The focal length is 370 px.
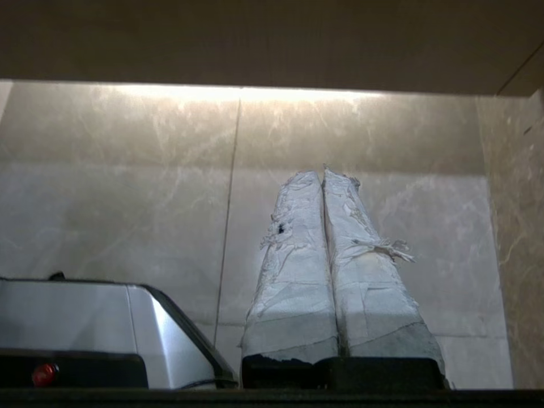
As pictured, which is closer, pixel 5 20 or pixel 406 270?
pixel 5 20

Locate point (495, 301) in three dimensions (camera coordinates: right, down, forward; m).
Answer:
(0.453, 0.198, 0.712)

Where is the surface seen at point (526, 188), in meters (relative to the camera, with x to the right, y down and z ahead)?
(0.476, -0.028, 0.656)

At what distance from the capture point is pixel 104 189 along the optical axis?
83.2 cm

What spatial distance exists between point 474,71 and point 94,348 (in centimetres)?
69.4

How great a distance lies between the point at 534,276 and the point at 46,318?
781 mm

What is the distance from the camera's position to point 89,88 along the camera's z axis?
3.017 ft

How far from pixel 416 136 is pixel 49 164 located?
854 mm

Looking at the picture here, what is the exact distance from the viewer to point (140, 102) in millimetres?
901

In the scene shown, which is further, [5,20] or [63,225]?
[63,225]

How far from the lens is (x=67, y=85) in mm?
925

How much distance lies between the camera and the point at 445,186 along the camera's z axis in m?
0.795

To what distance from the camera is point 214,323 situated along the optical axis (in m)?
0.730

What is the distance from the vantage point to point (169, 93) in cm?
90.5

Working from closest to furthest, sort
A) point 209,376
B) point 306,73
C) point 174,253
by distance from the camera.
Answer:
point 209,376
point 306,73
point 174,253

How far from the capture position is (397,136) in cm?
84.1

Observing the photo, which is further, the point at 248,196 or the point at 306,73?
the point at 248,196

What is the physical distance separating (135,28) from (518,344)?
2.784 feet

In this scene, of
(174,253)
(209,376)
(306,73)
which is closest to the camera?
(209,376)

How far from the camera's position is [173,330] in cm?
49.3

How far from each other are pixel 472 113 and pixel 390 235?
0.380 metres

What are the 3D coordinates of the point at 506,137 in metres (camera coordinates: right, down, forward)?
(0.482, -0.136, 0.722)

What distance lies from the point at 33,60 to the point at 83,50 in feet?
0.345
